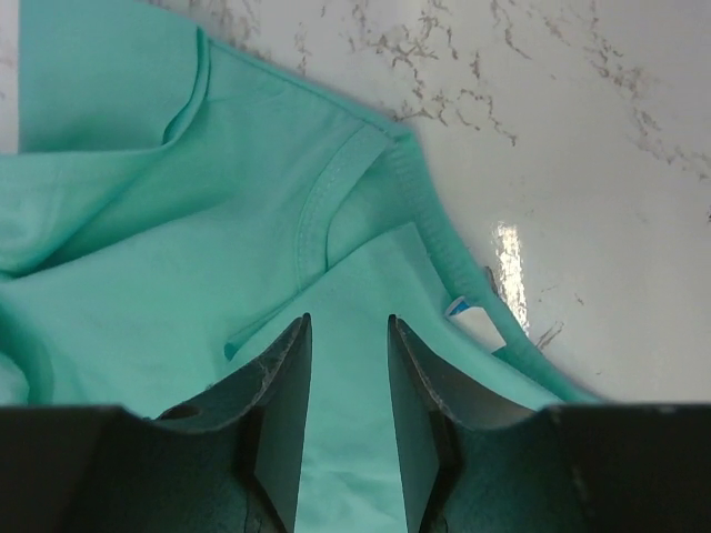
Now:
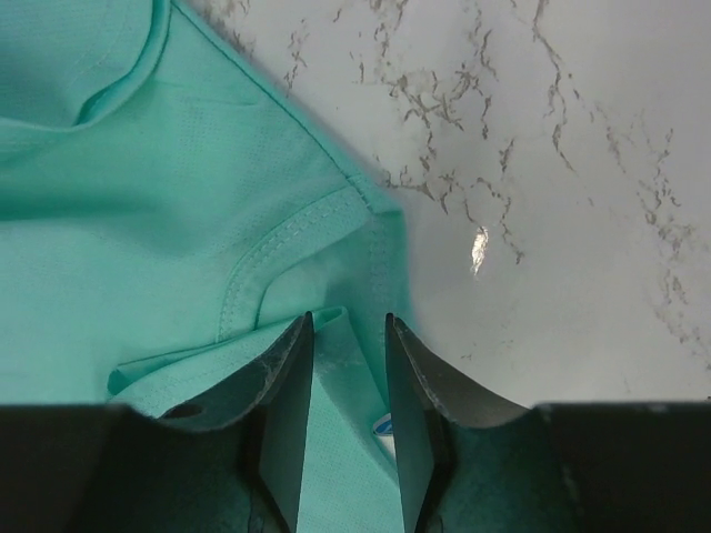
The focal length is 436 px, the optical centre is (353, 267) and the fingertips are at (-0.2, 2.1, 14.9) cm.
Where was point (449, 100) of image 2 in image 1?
[420, 41]
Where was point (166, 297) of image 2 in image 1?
[255, 262]
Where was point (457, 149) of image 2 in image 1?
[438, 74]
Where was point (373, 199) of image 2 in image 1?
[387, 128]
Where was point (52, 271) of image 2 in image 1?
[168, 267]
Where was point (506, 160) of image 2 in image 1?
[477, 69]
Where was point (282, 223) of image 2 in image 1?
[326, 166]
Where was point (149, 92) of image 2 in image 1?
[206, 109]
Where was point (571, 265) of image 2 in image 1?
[556, 132]
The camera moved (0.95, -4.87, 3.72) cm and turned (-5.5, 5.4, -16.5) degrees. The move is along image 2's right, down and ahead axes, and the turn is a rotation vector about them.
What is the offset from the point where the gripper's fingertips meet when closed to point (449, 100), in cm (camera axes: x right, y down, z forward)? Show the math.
Match in image 1: (420, 41)
Lens distortion: small
With the camera's turn undone = (420, 41) rotated by (5.5, -5.4, 16.5) degrees = (451, 14)
Disparity in y = 14 − 100 = -86 px
Pixels from centre = 14 − 267 = -253 px
Depth = (focal length × move down − pixels from centre × move ahead) ÷ disparity = (436 × (-4.87) − (-253) × 3.72) ÷ (-86) = (-2123.32 − (-941.16)) ÷ (-86) = -1182.16 ÷ (-86) = 13.7 cm
Right of the camera = (x − centre x) × depth ÷ focal length = (449 − 353) × 13.7 ÷ 436 = 3.0 cm
Down from the camera = (y − centre y) × depth ÷ focal length = (100 − 267) × 13.7 ÷ 436 = -5.2 cm
From the fingertips = (right, down, depth) − fingertips = (3.0, -5.2, 13.7) − (-0.2, 2.1, 14.9) = (3.2, -7.3, -1.2) cm
Between the fingers? no
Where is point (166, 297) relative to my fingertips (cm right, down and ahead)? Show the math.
Match in image 1: (255, 262)
Lens distortion: small
With the camera's turn undone = (255, 262) rotated by (5.5, -5.4, 16.5) degrees = (222, 185)
Disparity in y = 185 − 297 = -112 px
Pixels from centre = 185 − 267 = -82 px
Depth = (focal length × move down − pixels from centre × move ahead) ÷ disparity = (436 × (-4.87) − (-82) × 3.72) ÷ (-112) = (-2123.32 − (-305.04)) ÷ (-112) = -1818.28 ÷ (-112) = 16.2 cm
Right of the camera = (x − centre x) × depth ÷ focal length = (166 − 353) × 16.2 ÷ 436 = -6.9 cm
Down from the camera = (y − centre y) × depth ÷ focal length = (297 − 267) × 16.2 ÷ 436 = 1.1 cm
From the fingertips = (right, down, depth) − fingertips = (-6.9, 1.1, 16.2) − (-0.2, 2.1, 14.9) = (-6.7, -1.0, 1.3) cm
Between the fingers? no
